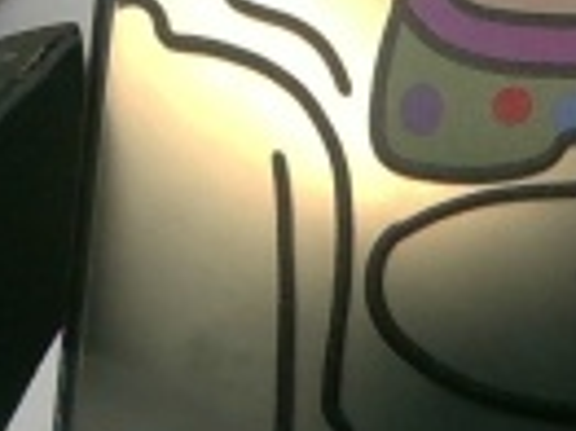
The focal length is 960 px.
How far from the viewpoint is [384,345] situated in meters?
0.087

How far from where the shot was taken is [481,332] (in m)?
0.085

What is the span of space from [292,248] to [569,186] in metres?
0.025

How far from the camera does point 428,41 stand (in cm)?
8.4

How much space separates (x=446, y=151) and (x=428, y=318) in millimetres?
15

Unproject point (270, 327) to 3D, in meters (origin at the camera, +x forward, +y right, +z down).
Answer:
(0.088, -0.001, 0.010)

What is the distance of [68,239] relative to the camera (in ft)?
0.292

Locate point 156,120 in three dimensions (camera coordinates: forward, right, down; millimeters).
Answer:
(87, -12, -9)

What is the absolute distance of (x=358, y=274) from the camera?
3.42 inches

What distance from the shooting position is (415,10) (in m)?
0.084

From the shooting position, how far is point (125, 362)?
0.289ft

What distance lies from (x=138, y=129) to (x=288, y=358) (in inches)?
0.95

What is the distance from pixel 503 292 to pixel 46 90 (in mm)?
43

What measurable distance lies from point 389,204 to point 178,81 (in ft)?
0.072

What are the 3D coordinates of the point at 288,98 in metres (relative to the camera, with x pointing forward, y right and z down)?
(0.086, 0.000, -0.011)

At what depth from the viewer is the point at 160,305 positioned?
0.089m

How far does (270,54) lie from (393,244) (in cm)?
2.0

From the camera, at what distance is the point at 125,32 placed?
88mm
